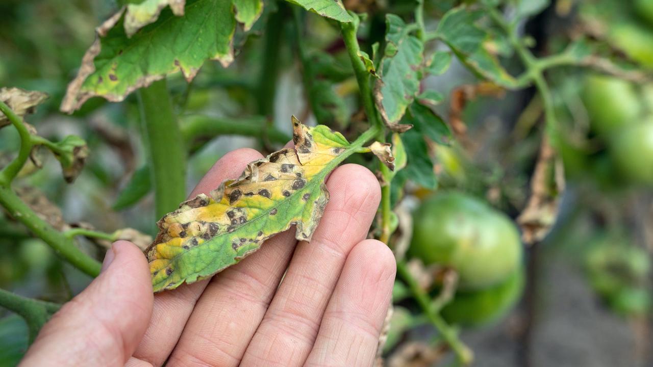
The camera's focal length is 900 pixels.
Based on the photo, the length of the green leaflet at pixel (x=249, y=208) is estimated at 8.1 cm.
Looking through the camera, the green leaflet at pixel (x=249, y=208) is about 28.2 cm away.
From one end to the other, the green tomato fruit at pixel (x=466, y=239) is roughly 5.8 cm.
